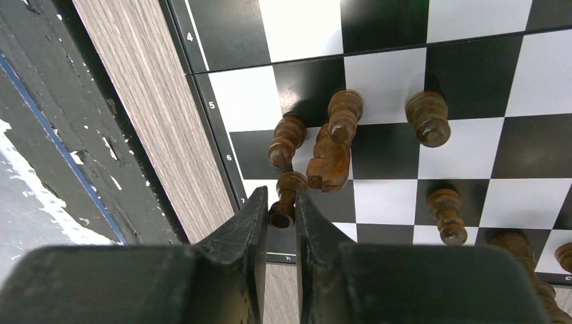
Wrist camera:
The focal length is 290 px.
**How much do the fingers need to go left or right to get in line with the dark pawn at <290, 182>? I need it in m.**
0.004 right

